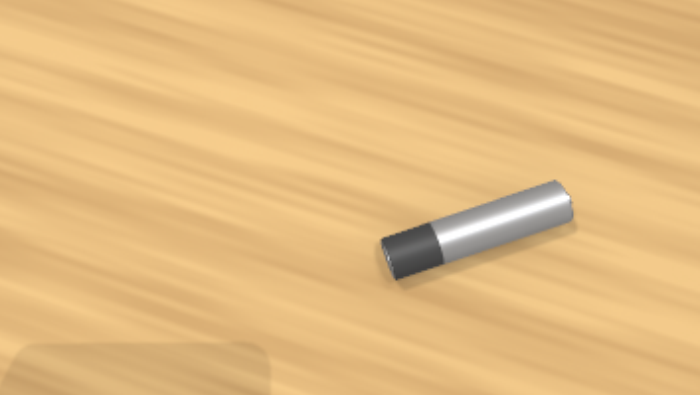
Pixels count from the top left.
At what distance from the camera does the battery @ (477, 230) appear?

0.199 m from the camera.

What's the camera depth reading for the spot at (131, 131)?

Its depth is about 0.211 m.

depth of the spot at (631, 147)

About 0.213 m.

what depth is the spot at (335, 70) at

0.214 m from the camera.

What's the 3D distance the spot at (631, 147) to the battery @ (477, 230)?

I'd say 0.046 m.

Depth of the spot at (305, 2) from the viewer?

Somewhere near 0.216 m.

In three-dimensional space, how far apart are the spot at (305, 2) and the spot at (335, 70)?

About 0.020 m.

